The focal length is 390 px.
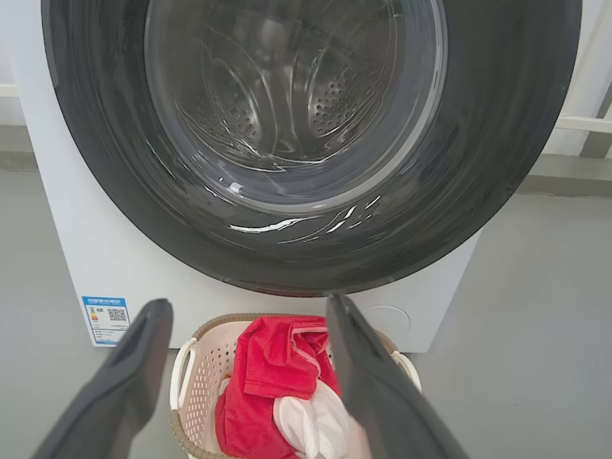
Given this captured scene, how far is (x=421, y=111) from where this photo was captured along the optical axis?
0.50 m

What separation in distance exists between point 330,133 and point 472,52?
0.18m

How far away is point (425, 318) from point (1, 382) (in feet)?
2.24

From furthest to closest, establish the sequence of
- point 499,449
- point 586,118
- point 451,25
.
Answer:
point 586,118, point 499,449, point 451,25

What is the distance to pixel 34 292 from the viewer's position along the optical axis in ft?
2.26

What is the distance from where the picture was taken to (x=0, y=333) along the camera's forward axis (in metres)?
0.60

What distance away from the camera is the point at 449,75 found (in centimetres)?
47.5

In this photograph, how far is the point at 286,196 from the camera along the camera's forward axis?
52.6cm

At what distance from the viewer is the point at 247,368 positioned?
514mm

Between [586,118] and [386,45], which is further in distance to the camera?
[586,118]

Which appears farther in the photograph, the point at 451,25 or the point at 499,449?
the point at 499,449

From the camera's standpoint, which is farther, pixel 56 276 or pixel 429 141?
pixel 56 276

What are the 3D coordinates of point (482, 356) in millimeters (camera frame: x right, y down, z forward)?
(360, 262, 802)

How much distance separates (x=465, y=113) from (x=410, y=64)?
8.6cm

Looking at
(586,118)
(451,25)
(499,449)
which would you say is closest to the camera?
(451,25)

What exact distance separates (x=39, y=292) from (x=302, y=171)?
576 millimetres

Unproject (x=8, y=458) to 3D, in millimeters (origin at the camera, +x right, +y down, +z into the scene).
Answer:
(-399, 307, 439)

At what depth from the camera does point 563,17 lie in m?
0.40

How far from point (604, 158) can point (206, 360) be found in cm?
172.6

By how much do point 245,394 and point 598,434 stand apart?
2.140ft

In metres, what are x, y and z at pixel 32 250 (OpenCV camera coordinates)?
(-0.607, 0.044, 0.788)

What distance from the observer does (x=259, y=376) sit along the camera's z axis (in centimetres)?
50.5

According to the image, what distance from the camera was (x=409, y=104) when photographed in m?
0.50
